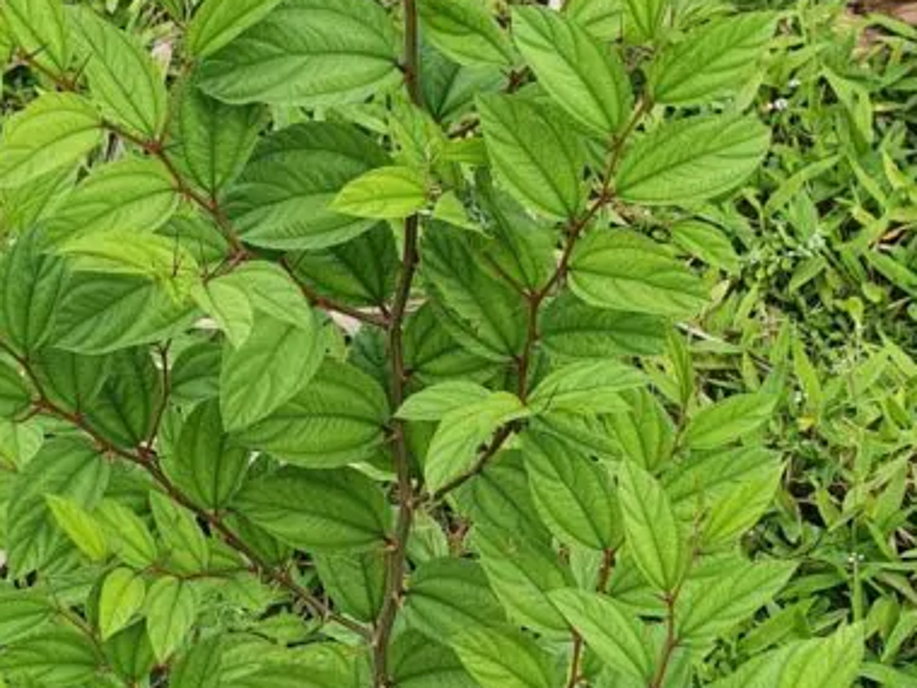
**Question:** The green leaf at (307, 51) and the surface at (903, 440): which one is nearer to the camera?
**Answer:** the green leaf at (307, 51)

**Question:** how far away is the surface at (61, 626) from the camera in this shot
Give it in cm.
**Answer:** 117.8 cm

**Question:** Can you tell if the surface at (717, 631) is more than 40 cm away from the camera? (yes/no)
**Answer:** yes

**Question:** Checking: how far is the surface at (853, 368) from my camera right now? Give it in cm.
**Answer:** 170.8 cm

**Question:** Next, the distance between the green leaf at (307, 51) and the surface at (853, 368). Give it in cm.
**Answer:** 84.0 cm

